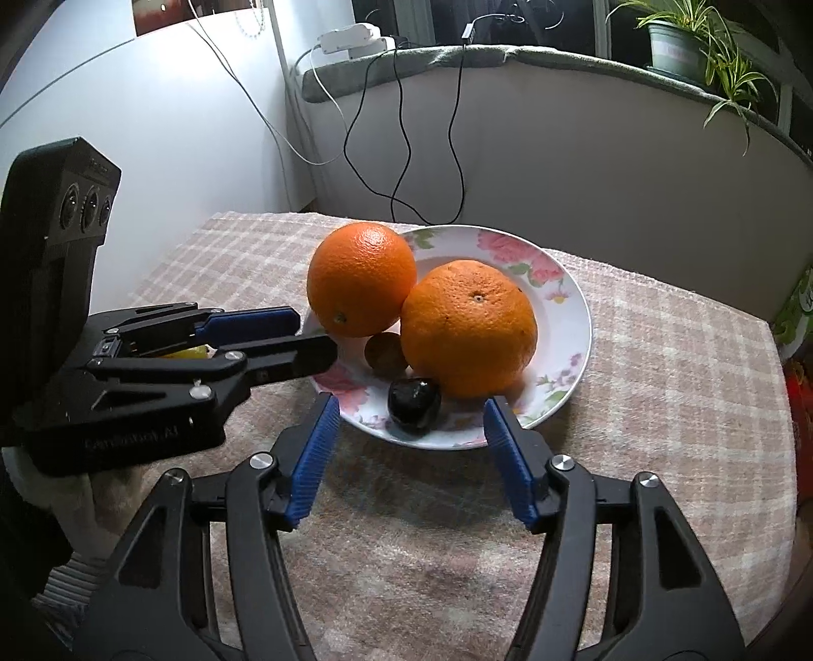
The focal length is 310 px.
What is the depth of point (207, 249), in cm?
36.6
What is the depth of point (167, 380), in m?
0.083
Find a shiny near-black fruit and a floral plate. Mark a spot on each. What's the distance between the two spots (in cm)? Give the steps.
Shiny near-black fruit: pixel (414, 405), depth ≈ 13.5 cm
Floral plate: pixel (568, 325), depth ≈ 17.1 cm
Offset in the image plane ≈ 10.0 cm
Depth offset = 17.1 − 13.5 = 3.6 cm
Distance = √(offset in the image plane² + depth offset²) = √(10.0² + 3.6²) = 10.6 cm
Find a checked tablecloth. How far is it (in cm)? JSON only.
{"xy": [660, 386], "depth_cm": 15.9}
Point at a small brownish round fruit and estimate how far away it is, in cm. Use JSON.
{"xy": [384, 351], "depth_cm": 17.9}
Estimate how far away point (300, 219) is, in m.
0.367
